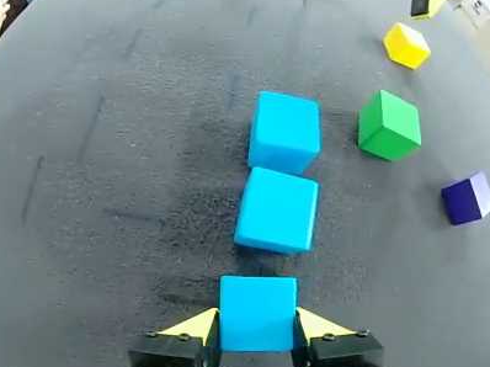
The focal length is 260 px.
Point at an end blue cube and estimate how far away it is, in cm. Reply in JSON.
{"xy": [257, 309], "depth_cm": 9.5}
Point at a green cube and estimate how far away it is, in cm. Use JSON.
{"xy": [389, 125], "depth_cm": 12.8}
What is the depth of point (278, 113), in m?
0.116
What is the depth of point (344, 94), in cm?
16.4
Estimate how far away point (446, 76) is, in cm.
20.4
